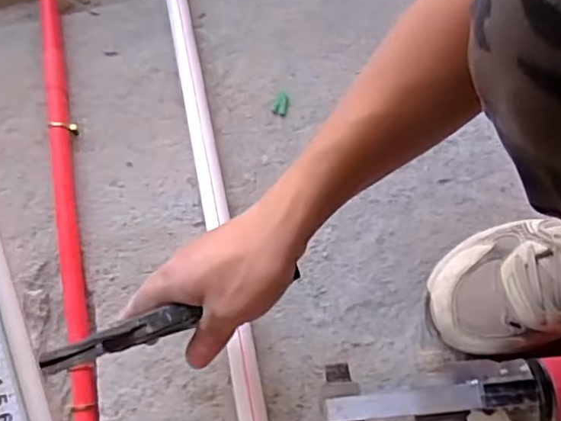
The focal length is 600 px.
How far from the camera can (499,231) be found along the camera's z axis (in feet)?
1.91

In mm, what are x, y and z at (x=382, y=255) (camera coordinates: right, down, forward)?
(103, 42, 616)

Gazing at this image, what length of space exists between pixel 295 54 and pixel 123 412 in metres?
0.42

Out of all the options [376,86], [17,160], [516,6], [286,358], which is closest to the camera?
[516,6]

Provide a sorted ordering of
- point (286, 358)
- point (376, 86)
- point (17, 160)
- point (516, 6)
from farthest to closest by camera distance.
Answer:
point (17, 160)
point (286, 358)
point (376, 86)
point (516, 6)

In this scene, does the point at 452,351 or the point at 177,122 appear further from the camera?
the point at 177,122

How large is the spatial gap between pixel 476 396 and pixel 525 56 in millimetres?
347

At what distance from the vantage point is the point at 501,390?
19.16 inches

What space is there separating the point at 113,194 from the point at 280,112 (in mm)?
203

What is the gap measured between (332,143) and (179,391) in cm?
30.0

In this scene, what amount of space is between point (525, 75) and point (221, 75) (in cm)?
51.2

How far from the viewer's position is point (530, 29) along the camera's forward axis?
0.20 meters

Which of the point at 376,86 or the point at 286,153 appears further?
the point at 286,153

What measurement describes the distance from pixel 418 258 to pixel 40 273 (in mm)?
385

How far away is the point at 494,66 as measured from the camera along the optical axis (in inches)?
8.82

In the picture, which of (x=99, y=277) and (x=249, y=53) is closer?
(x=99, y=277)

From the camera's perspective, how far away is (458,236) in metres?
0.62

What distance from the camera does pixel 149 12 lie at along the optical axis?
705 millimetres

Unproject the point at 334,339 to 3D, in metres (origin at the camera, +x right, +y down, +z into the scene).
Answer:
(0.051, 0.120, 0.589)

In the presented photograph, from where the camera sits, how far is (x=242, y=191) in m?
0.64

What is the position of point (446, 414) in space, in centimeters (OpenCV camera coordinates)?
(12.9, 15.5, 48.6)

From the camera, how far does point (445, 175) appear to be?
0.64 metres

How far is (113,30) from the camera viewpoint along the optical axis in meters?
0.69
